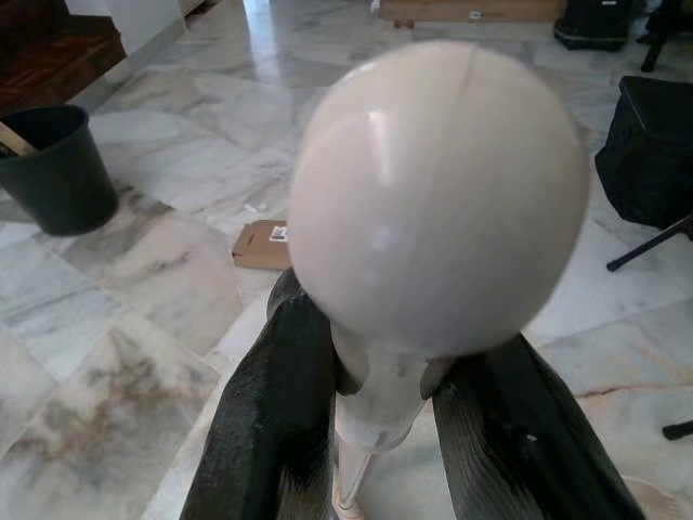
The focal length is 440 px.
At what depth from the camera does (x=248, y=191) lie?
1.371 m

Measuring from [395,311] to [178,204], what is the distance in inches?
54.82

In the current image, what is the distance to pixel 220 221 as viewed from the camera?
1271 millimetres

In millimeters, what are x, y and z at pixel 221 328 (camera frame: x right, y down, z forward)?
(-292, 158, 1002)

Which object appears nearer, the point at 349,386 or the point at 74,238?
the point at 349,386

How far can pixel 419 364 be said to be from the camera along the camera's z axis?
0.225 feet

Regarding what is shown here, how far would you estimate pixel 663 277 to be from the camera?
3.450ft

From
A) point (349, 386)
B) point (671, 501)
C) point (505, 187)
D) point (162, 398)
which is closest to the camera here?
point (505, 187)

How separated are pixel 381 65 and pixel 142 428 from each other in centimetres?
95.5

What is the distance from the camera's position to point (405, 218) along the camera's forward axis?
0.058m

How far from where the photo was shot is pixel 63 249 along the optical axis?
122.1 centimetres

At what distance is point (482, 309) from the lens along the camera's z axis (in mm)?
63

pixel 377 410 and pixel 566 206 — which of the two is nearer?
pixel 566 206

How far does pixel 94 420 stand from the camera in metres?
0.867

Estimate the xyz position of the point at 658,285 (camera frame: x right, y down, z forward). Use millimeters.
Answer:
(725, 62, 1036)

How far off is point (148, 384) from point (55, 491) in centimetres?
22.6

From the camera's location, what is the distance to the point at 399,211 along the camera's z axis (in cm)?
5.8

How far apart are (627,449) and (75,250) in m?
1.374

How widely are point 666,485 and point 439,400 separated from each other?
0.911 meters

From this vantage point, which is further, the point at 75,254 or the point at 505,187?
the point at 75,254

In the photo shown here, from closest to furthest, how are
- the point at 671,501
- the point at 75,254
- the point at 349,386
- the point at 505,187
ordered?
the point at 505,187, the point at 349,386, the point at 671,501, the point at 75,254

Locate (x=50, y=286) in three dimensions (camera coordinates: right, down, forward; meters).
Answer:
(-0.766, 0.070, 1.125)

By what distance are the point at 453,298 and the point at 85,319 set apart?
118.1cm
